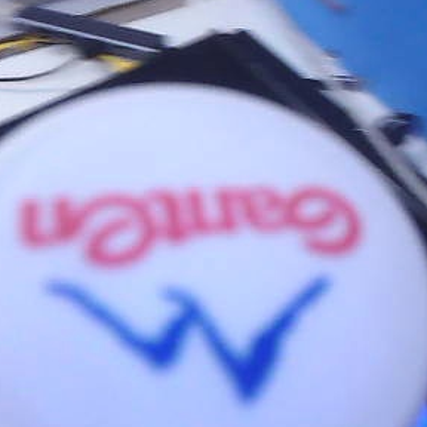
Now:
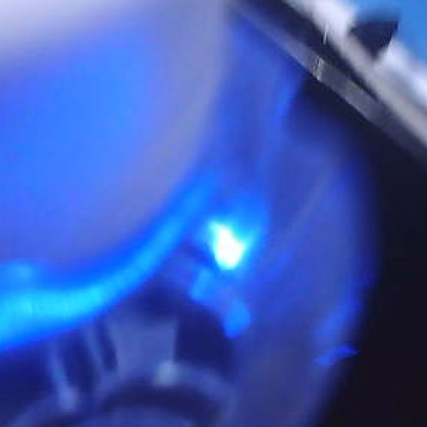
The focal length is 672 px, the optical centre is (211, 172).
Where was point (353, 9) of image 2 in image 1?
[383, 112]
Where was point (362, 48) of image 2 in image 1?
[388, 141]
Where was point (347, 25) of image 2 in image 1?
[376, 124]
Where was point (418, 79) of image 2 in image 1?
out of view
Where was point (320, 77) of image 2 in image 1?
hidden
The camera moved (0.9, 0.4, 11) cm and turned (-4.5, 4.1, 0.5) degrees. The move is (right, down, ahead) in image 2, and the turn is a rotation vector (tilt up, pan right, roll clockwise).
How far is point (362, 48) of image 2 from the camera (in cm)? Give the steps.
In image 1: (388, 141)
Lens distortion: small
Without the rotation = (388, 141) rotated by (4.5, -4.1, -0.5) degrees = (338, 87)
Parallax in y = 87 - 48 = 39 px
Pixels from centre = 87 - 172 = -85 px
Depth = (focal length * move down - pixels from centre * move ahead) / parallax = (672 * 0.4 - (-85) * 11) / 39 = (268.8 - (-935)) / 39 = 1203.8 / 39 = 30.9 cm
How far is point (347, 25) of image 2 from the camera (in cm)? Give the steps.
In image 1: (376, 124)
Lens distortion: small
Without the rotation = (376, 124) rotated by (4.5, -4.1, -0.5) degrees = (326, 70)
Parallax in y = 70 - 25 = 45 px
Pixels from centre = 70 - 172 = -102 px
Depth = (focal length * move down - pixels from centre * move ahead) / parallax = (672 * 0.4 - (-102) * 11) / 45 = (268.8 - (-1122)) / 45 = 1390.8 / 45 = 30.9 cm
